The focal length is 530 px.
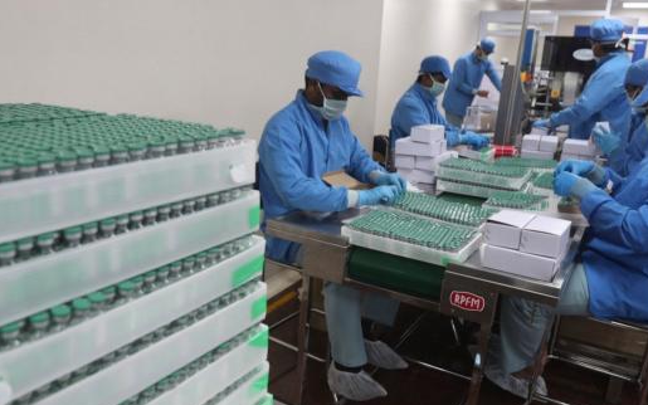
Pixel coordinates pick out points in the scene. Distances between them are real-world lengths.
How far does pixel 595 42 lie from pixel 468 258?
143 inches

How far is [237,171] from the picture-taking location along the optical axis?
2.67 feet

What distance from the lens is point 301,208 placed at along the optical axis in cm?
234

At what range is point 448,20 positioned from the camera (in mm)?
8757

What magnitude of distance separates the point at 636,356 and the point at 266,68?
2.70m

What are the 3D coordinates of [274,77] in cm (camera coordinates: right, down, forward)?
(-36, -86, 367)

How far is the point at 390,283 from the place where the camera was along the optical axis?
6.54ft

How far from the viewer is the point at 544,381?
117 inches

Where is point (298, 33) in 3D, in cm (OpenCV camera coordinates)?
(-20, -122, 388)

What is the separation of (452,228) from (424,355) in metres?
1.34

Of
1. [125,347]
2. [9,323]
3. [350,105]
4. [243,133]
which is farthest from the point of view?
[350,105]

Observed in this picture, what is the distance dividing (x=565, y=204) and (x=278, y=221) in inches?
57.4

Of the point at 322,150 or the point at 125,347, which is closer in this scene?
the point at 125,347

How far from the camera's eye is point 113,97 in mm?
2498

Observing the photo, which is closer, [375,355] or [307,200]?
[307,200]

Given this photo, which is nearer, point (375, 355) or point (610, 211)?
point (610, 211)

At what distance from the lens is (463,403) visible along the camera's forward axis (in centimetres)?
270

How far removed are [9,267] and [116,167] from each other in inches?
6.5

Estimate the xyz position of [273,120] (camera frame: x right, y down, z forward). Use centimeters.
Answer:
(-26, -41, 265)

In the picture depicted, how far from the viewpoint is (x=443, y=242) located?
1870 mm

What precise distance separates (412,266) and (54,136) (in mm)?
1463

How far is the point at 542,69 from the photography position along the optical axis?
24.0 ft

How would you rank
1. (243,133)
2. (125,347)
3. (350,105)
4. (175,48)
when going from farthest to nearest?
1. (350,105)
2. (175,48)
3. (243,133)
4. (125,347)
